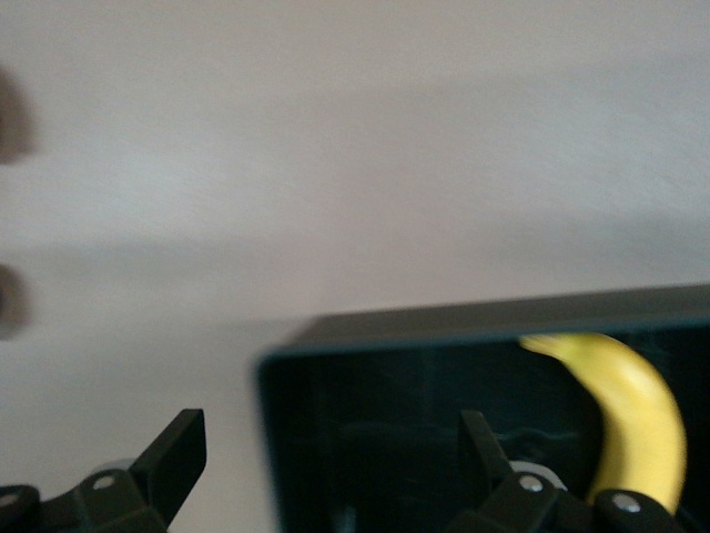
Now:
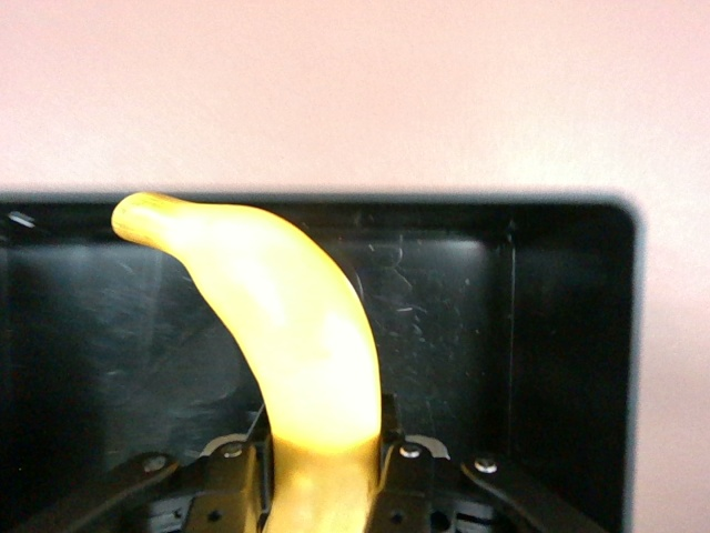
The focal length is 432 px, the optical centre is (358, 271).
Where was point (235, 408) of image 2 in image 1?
[516, 434]
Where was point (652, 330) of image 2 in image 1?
out of view
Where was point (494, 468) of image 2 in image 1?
on the gripper
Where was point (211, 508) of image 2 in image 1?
on the gripper
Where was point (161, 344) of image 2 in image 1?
[453, 391]
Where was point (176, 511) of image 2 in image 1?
on the gripper
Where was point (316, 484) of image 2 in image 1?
out of view
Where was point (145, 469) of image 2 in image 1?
on the gripper
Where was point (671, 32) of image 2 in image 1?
out of view
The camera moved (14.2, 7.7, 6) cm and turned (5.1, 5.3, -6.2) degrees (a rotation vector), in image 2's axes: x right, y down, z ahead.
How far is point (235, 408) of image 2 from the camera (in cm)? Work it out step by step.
In image 1: (516, 434)
Lens distortion: small
Without the rotation = (516, 434) rotated by (-5.1, -5.3, 6.2) degrees = (457, 489)
Disparity in x = 457 − 235 = 222 px
Pixels from centre = 457 − 358 = 99 px
Depth = (focal length × move right − pixels from centre × move ahead) / disparity = (432 × 14.2 − 99 × 6) / 222 = (6134.4 − 594) / 222 = 5540.4 / 222 = 25.0 cm
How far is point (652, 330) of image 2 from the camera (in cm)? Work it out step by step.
In image 1: out of view, so can't triangulate
Depth by eye ≈ 24.6 cm
